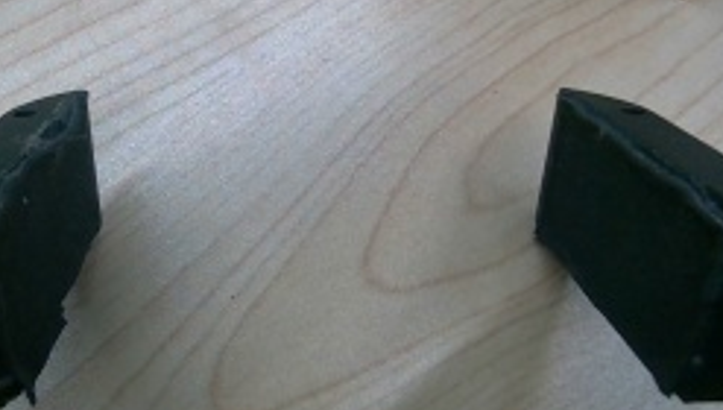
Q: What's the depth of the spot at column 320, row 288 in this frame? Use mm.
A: 99 millimetres
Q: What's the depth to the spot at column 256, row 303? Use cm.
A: 9.7 centimetres
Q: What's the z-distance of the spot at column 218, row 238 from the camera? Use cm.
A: 10.0 centimetres
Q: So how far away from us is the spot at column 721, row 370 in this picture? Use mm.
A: 75 millimetres
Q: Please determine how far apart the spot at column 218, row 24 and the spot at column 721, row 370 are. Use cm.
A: 9.1 centimetres
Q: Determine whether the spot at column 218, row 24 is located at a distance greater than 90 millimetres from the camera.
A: Yes
